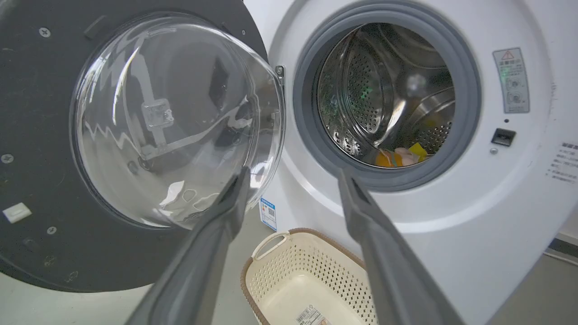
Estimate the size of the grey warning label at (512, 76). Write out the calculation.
Real span: about 8.1 cm
Opposite edges: (507, 49), (519, 113)
Span in pixels = sqrt((519 - 507)^2 + (113 - 49)^2) = 65 px
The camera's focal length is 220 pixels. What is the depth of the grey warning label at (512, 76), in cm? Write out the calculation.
Distance from the camera = focal length * real span / span in pixels = 220 * 8.1 / 65 = 27.4 cm
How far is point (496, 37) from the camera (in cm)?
25.8
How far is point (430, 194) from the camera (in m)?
0.380
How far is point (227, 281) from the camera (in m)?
0.617
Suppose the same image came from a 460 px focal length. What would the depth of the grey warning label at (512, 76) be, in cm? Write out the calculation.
Distance from the camera = focal length * real span / span in pixels = 460 * 8.1 / 65 = 57.3 cm
